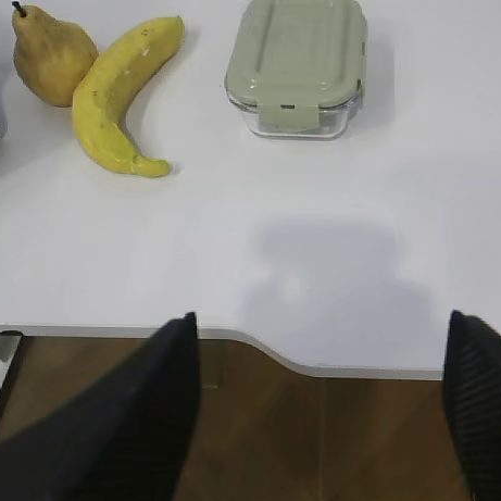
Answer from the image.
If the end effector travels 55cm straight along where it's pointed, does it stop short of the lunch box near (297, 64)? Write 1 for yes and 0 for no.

0

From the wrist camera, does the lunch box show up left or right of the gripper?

left

